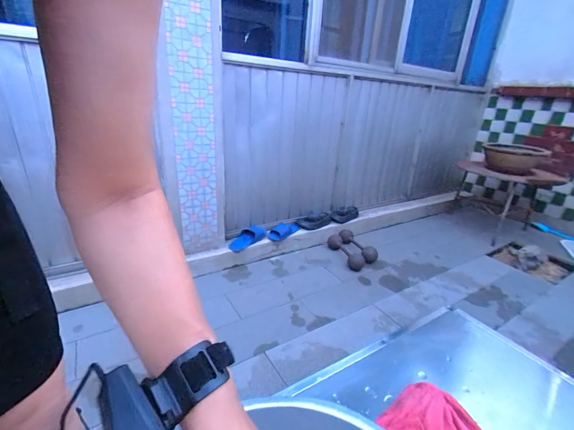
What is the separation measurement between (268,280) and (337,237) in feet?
2.29

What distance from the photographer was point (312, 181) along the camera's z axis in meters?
2.20

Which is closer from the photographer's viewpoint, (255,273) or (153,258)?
(153,258)

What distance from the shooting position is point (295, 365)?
116.4cm

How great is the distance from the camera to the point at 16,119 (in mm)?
447

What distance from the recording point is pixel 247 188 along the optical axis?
6.001ft

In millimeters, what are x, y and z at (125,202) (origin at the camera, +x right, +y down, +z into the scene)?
(-147, -11, 267)

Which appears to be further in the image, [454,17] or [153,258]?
[454,17]

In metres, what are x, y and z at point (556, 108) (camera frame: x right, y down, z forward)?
(1.585, -0.625, 1.734)

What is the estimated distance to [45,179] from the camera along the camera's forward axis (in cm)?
50.1

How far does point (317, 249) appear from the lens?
203.4 centimetres

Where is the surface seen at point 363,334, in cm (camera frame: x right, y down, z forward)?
(34.6, 54.0, 133.4)

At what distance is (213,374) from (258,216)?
5.641ft

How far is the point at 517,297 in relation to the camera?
1524 millimetres

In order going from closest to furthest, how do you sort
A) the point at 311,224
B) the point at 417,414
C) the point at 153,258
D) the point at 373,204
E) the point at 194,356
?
the point at 194,356 < the point at 153,258 < the point at 417,414 < the point at 311,224 < the point at 373,204

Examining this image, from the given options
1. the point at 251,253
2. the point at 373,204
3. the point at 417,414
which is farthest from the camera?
the point at 373,204

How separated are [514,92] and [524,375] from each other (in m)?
2.48

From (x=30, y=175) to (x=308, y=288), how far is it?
140.4 centimetres

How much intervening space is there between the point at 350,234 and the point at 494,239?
4.243 feet

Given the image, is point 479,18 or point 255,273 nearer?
point 255,273

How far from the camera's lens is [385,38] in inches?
72.14

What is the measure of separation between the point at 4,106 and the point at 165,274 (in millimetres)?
410

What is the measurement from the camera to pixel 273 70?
161.0 cm
